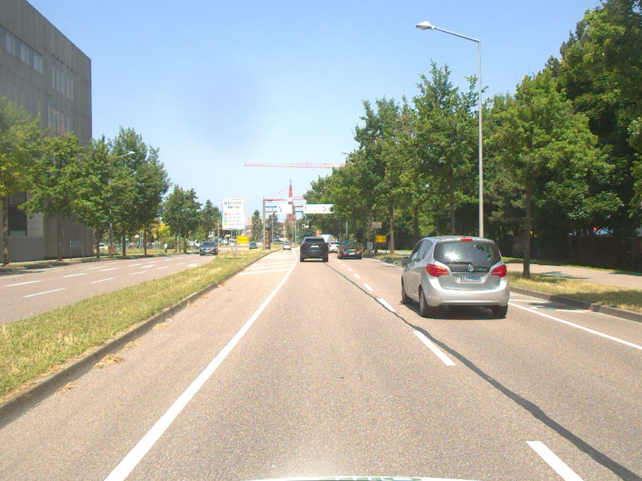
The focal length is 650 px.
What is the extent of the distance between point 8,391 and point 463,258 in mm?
8361

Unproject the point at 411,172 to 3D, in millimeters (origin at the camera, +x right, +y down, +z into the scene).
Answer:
(5467, -3893, 38987)

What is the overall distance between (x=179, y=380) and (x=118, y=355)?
1598mm

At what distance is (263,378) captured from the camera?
23.4 feet

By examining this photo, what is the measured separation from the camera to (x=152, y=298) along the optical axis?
1385 cm

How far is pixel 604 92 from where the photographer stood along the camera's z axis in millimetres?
12318

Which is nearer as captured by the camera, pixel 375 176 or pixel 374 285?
pixel 374 285

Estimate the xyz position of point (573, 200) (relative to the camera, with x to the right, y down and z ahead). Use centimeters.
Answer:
(1162, -175, 2955)

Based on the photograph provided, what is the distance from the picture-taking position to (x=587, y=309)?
14.1 meters

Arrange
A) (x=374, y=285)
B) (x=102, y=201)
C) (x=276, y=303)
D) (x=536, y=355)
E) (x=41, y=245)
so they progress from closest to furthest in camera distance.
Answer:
(x=536, y=355)
(x=276, y=303)
(x=374, y=285)
(x=102, y=201)
(x=41, y=245)

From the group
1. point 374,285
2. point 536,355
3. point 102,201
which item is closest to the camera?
point 536,355

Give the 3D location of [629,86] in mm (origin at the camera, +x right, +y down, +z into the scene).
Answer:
(5932, -2817, 12293)

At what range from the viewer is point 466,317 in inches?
499

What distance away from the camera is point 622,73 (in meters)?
12.8

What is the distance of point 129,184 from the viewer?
204ft

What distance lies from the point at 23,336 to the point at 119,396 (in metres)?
2.69

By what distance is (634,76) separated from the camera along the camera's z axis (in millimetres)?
12275

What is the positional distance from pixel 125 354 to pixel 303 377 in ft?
9.01

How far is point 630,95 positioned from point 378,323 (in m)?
6.96

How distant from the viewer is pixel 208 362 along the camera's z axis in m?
7.93

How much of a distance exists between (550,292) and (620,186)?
15.7 m

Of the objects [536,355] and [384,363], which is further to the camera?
[536,355]

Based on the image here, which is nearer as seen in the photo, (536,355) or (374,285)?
(536,355)
